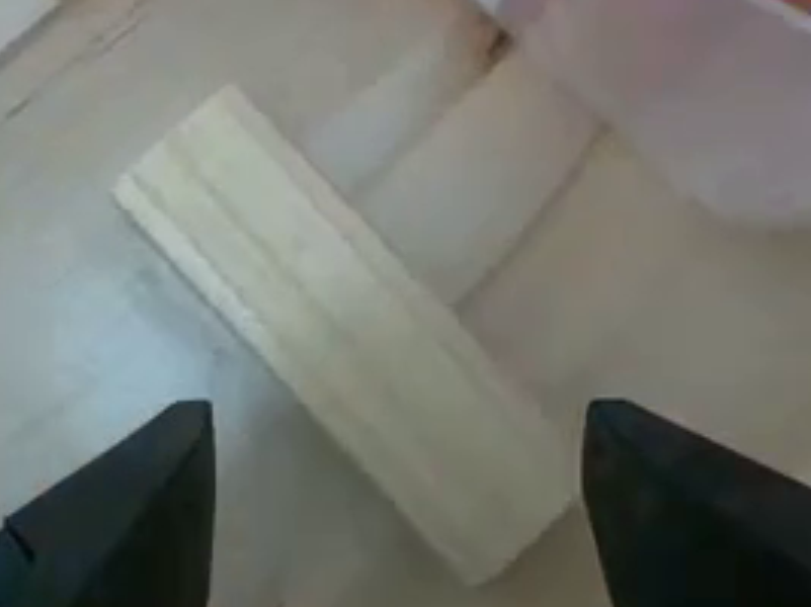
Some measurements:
[request] The light wood brick — how wide is it in reality? Use a full sentence.
[reply] The width across the light wood brick works out to 0.9 inches.
[request] Need the light wood brick's length. Use a full sentence.
[reply] Lengthwise, the light wood brick comes in at around 3.0 inches.
[request] What's the distance to the light wood brick from the camera position? Use a full sentence.
[reply] The image puts the light wood brick at a depth of 5.3 inches.
